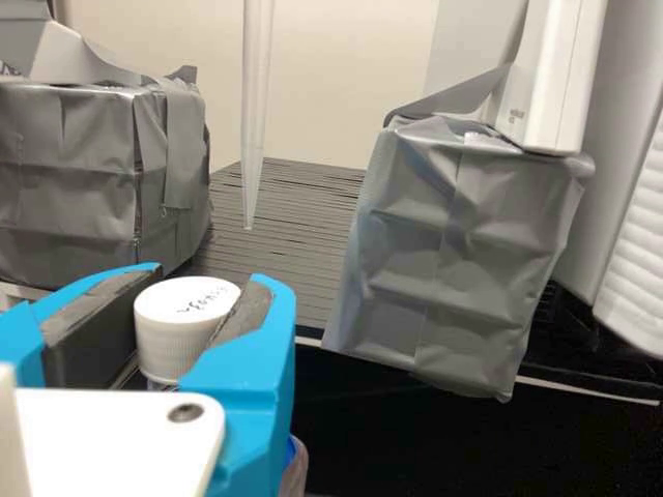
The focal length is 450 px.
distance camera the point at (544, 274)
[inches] 8
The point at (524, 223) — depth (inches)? 7
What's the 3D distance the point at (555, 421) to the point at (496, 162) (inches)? 6
